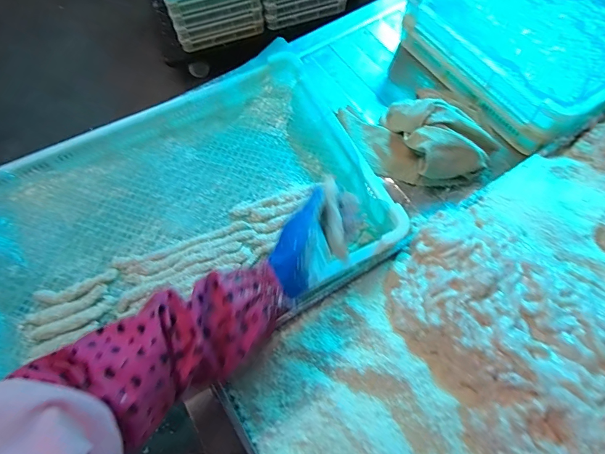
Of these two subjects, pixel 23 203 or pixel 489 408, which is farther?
pixel 23 203

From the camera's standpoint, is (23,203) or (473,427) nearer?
(473,427)

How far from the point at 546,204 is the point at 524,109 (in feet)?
0.642

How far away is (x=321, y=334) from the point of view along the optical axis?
0.504 metres

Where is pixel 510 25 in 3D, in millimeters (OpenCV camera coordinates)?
(406, -393, 733)

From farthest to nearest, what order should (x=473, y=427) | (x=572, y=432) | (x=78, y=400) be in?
(x=473, y=427) → (x=572, y=432) → (x=78, y=400)

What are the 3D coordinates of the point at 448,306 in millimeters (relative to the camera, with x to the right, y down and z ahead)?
(185, 100, 474)

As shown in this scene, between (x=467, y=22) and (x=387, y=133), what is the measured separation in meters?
0.263

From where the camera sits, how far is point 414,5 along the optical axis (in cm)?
72.2

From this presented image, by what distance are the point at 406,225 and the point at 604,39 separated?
0.595 metres

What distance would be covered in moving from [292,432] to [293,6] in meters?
1.815

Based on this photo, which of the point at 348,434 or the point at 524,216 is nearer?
the point at 348,434

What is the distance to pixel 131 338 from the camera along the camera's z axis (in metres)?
0.334

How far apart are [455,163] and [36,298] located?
2.223 ft

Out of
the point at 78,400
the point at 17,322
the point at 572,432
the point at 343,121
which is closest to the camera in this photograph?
the point at 78,400

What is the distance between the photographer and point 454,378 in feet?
1.514

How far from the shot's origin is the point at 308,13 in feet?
5.885

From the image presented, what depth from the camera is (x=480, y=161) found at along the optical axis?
63.2 cm

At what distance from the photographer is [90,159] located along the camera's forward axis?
62.7 centimetres

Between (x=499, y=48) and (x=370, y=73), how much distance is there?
25.9cm

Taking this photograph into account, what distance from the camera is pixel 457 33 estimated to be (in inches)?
27.31

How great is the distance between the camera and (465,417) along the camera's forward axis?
1.455 ft

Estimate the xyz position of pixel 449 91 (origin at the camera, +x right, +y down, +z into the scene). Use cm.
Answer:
(29.4, -27.0, 75.0)
